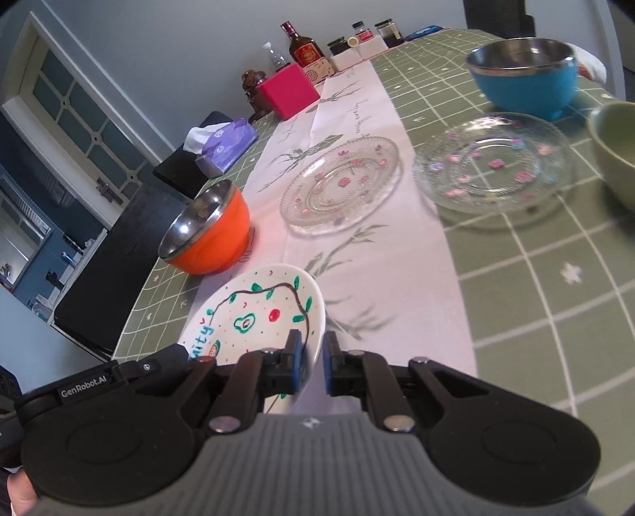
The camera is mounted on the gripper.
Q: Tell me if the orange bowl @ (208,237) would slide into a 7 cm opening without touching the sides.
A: nope
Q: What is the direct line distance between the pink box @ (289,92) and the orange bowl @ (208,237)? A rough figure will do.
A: roughly 56 cm
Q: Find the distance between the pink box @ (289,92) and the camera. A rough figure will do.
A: roughly 67 cm
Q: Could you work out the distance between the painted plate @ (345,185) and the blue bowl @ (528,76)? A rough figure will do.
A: roughly 23 cm
